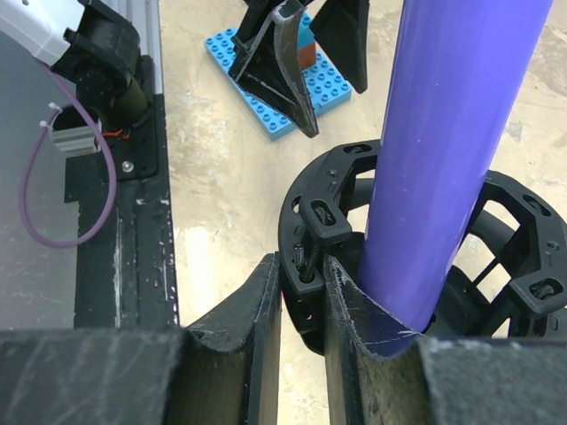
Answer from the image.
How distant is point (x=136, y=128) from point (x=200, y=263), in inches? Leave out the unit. 8.1
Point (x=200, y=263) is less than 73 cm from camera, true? yes
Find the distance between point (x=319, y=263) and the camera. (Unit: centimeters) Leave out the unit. 13.5
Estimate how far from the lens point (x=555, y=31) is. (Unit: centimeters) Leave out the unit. 55.2
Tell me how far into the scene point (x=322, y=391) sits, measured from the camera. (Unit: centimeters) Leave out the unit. 38.7
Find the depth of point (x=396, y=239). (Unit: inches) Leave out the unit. 4.8
